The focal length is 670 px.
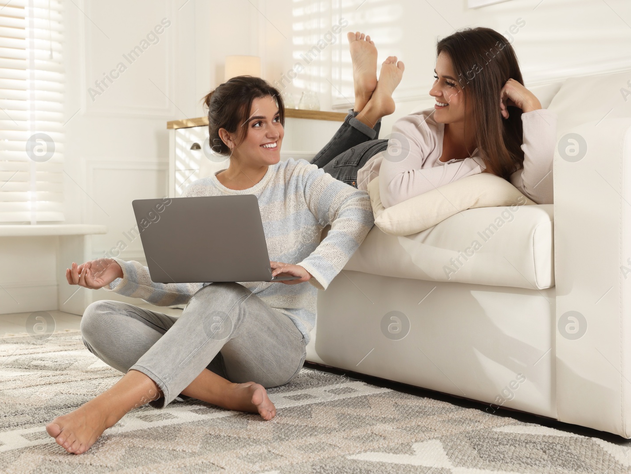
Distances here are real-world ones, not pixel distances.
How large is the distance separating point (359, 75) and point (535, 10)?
82 cm

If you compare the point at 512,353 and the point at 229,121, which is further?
the point at 229,121

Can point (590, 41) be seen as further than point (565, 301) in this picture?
Yes

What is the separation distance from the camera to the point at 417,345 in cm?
155

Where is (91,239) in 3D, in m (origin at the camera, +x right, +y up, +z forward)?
(-1.07, -0.01, 3.14)

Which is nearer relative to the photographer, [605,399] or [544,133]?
[605,399]

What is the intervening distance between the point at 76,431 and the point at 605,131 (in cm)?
107

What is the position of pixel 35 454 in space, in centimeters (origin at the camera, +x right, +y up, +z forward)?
(-47, -37, 112)

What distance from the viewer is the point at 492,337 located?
1377mm

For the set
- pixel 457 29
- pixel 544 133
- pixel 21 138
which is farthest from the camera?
pixel 21 138

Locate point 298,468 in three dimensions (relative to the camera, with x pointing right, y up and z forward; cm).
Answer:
(-3, -37, 107)

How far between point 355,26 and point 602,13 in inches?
53.6

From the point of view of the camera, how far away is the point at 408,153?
1610 millimetres

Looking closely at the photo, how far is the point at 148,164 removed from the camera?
12.2 ft

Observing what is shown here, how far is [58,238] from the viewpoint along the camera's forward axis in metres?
3.44

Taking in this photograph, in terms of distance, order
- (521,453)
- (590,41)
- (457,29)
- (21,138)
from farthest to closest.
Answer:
(21,138)
(457,29)
(590,41)
(521,453)

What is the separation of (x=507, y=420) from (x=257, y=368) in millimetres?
549

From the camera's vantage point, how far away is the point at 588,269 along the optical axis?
1.22 m

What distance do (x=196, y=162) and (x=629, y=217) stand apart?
7.83ft

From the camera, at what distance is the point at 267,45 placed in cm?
393

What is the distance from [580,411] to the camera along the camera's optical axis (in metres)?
1.24

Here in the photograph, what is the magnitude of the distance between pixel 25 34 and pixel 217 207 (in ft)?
8.44

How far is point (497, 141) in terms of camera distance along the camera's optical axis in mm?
1526
